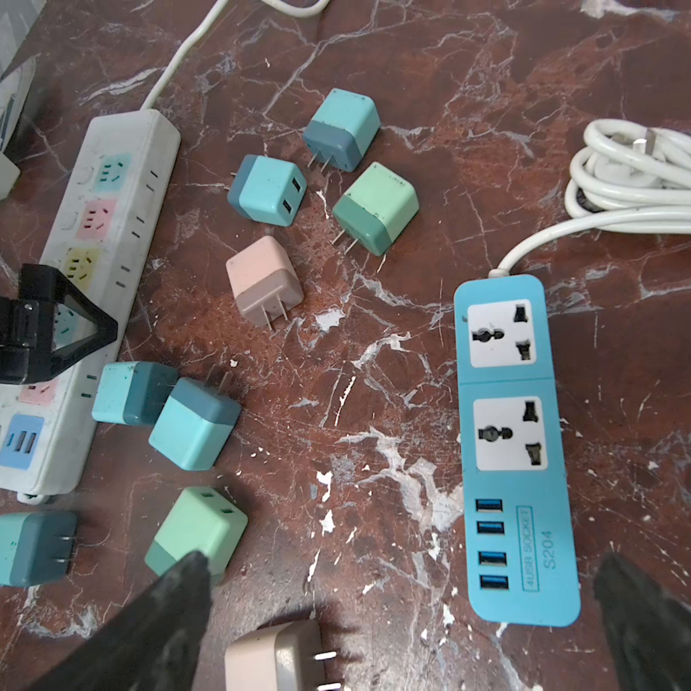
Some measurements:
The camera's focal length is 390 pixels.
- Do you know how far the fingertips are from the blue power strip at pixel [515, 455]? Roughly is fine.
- Something like 11 centimeters.
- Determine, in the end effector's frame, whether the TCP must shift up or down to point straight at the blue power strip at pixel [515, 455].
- It's down.
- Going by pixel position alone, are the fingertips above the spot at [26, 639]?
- Yes.
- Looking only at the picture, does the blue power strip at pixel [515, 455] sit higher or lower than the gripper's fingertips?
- The blue power strip at pixel [515, 455] is higher in the picture.
